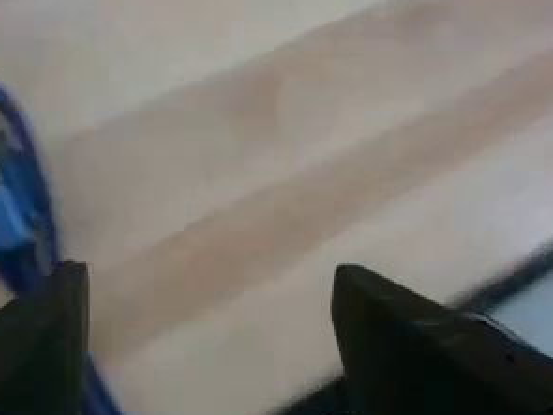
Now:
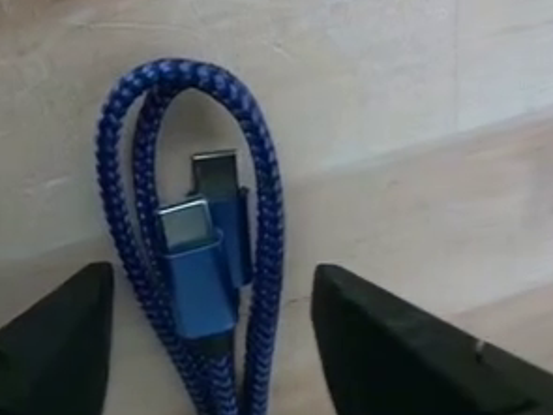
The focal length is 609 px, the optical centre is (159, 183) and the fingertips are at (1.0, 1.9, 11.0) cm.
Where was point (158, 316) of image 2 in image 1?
out of view
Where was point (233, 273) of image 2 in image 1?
[24, 205]
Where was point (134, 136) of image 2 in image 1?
out of view
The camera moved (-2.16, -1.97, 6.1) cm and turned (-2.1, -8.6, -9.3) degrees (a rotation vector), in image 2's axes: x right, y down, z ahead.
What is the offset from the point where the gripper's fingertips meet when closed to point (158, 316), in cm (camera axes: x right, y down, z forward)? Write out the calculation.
Match in image 1: out of view, so can't triangulate
Depth ≈ 10.3 cm
Right of the camera = (x - centre x) * depth / focal length = (158 - 159) * 10.3 / 609 = 0.0 cm
Down from the camera = (y - centre y) * depth / focal length = (316 - 183) * 10.3 / 609 = 2.2 cm
Offset = (right, down, depth) - fingertips = (0.0, 2.2, 10.3) - (1.0, 1.9, 11.0) = (-1.0, 0.3, -0.7) cm
Would the fingertips close on that exact spot? yes
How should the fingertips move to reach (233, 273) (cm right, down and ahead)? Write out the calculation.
Match in image 1: (24, 205)
Lens distortion: small
With the camera's turn undone = (24, 205) rotated by (2.1, 8.6, 9.3) degrees = (117, 168)
Shift in x = 117 - 233 = -116 px
Pixels from centre = 117 - 159 = -42 px
Depth = (focal length * move right - pixels from centre * move ahead) / shift = (609 * (-2.16) - (-42) * 6.1) / (-116) = (-1315.44 - (-256.2)) / (-116) = -1059.24 / (-116) = 9.1 cm
Right of the camera = (x - centre x) * depth / focal length = (233 - 159) * 9.1 / 609 = 1.1 cm
Down from the camera = (y - centre y) * depth / focal length = (273 - 183) * 9.1 / 609 = 1.3 cm
Offset = (right, down, depth) - fingertips = (1.1, 1.3, 9.1) - (1.0, 1.9, 11.0) = (0.1, -0.6, -1.9) cm
Would the fingertips close on that exact spot? maybe
